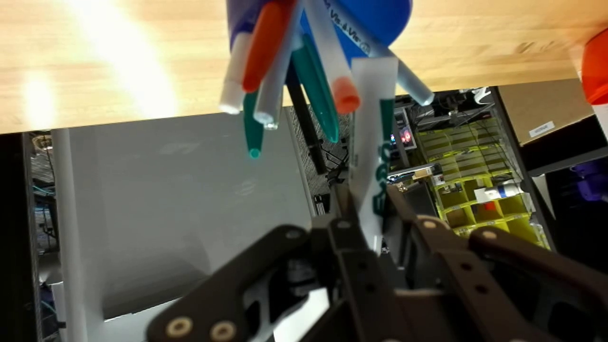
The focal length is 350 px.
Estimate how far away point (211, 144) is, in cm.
138.8
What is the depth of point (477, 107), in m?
3.478
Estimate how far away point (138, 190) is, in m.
1.092
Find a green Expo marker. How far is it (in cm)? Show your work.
Position in the image: (370, 156)
Edge pixels: (353, 152), (390, 152)
Span in the image = 390 - 353 = 37 px
Real span ~ 1.6 cm
Depth = focal length * real span / span in the image = 350 * 1.6 / 37 = 15.1 cm
